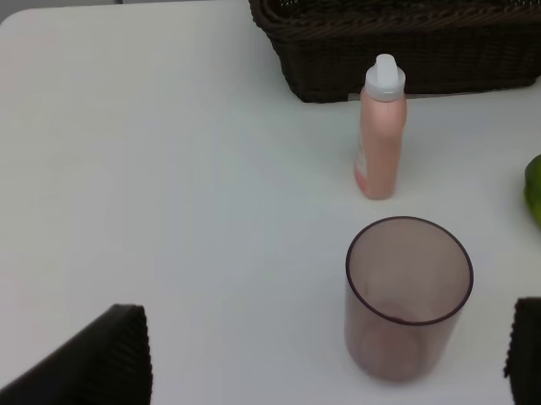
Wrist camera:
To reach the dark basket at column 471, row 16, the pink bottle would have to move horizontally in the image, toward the right.
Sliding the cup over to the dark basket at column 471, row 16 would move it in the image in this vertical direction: up.
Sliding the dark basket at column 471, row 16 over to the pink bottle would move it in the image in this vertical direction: down.
